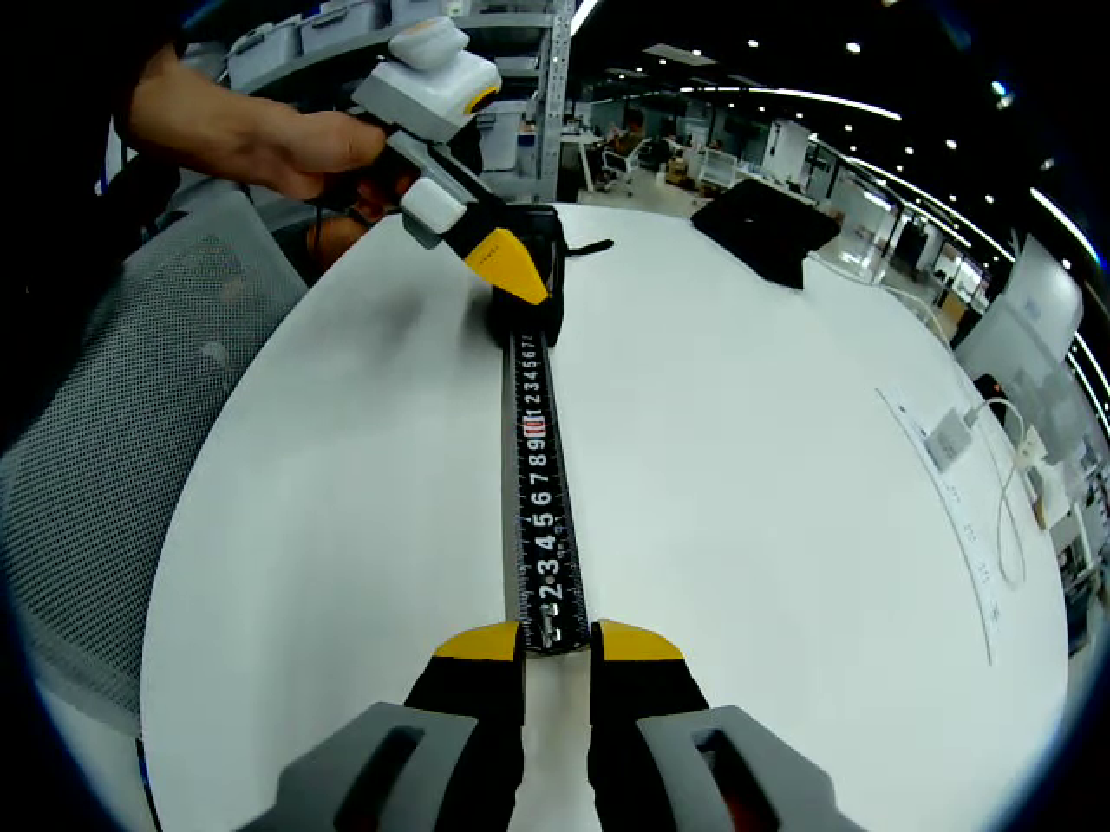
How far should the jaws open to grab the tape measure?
around 0.023 m
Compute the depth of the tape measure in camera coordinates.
around 0.143 m
